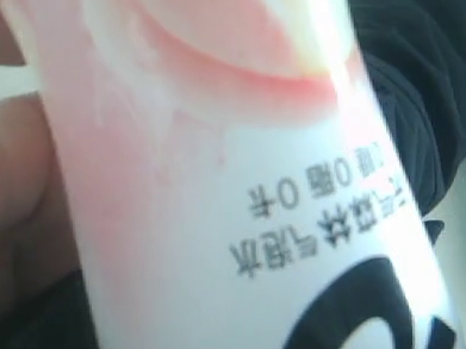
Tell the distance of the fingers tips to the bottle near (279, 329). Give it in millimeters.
I estimate 44 millimeters.
